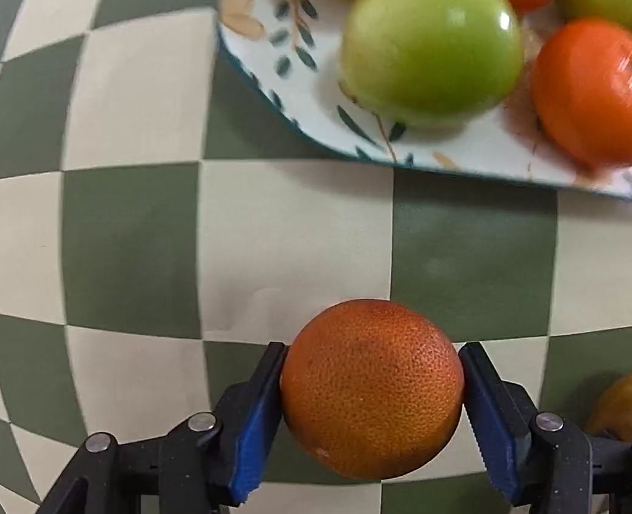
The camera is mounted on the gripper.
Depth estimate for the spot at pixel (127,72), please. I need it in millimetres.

140 mm

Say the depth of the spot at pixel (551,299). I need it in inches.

5.6 in

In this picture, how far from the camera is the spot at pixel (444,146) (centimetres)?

12.0 cm

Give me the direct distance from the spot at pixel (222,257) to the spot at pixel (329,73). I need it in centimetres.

8.3 cm

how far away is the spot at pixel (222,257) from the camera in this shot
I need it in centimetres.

14.5 cm

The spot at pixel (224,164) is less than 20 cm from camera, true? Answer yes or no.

Yes

